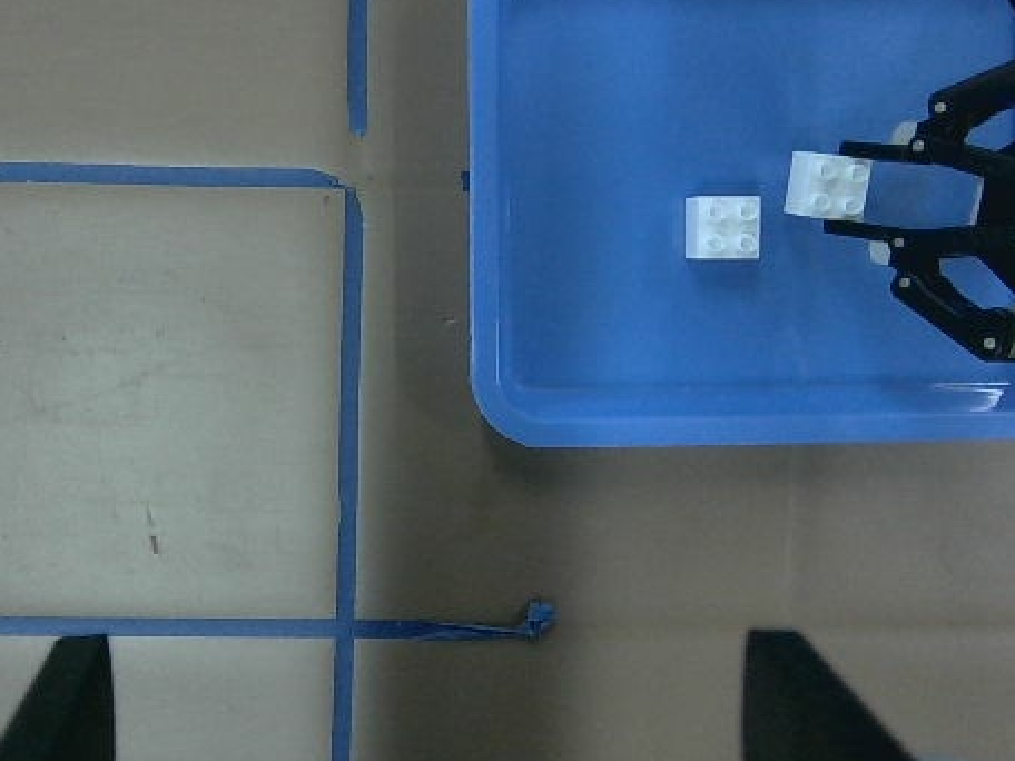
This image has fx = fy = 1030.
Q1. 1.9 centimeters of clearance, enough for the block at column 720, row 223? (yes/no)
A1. No.

